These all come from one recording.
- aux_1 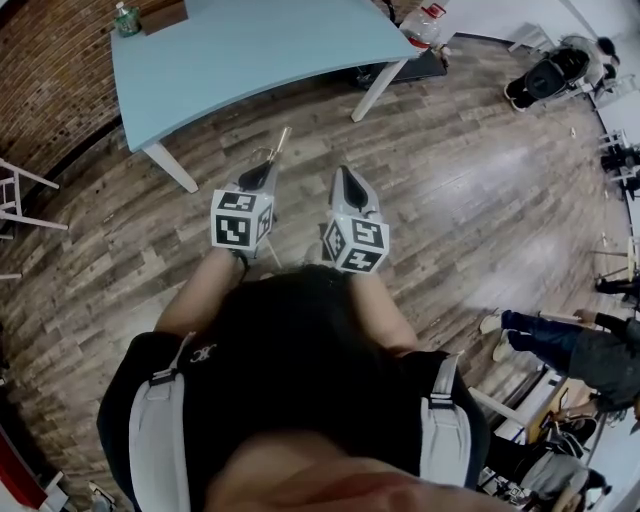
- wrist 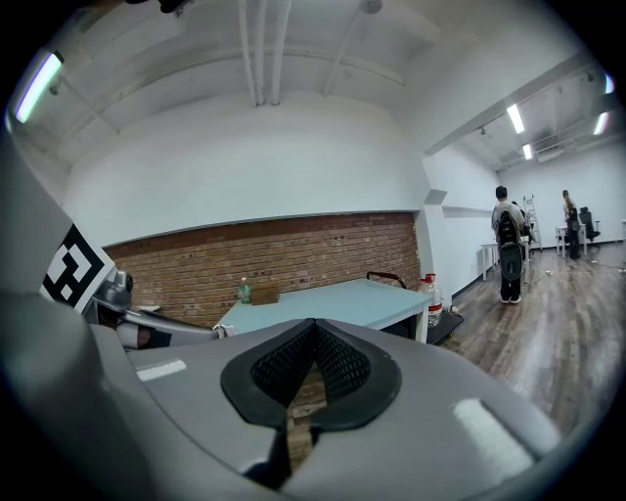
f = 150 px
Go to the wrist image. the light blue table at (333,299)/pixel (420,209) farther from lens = pixel (420,209)
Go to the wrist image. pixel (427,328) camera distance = 113.2cm
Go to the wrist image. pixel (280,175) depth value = 117.6cm
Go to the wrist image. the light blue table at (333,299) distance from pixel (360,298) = 17.9cm
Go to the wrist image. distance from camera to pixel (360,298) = 88.0cm
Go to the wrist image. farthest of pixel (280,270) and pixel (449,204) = pixel (449,204)
